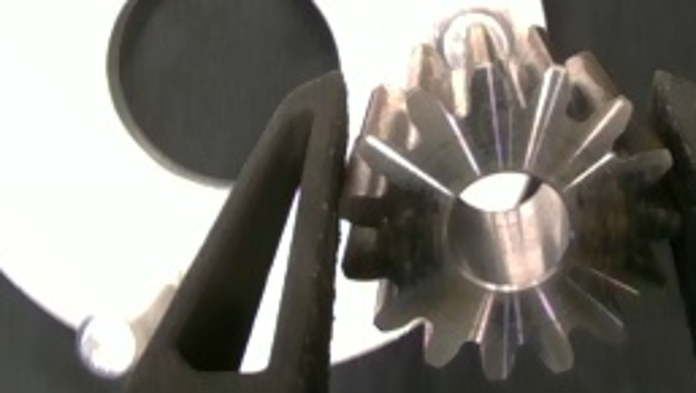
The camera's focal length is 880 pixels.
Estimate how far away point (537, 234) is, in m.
0.107
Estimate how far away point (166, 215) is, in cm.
19.6
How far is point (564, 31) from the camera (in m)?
0.191
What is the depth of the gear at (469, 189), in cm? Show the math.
Real size ~ 3.8 cm
Opposite edges: (353, 162), (659, 235)
Apparent size = sqrt((659 - 353)**2 + (235 - 162)**2) = 315 px
Depth = focal length * real size / apparent size = 880 * 3.8 / 315 = 10.6 cm
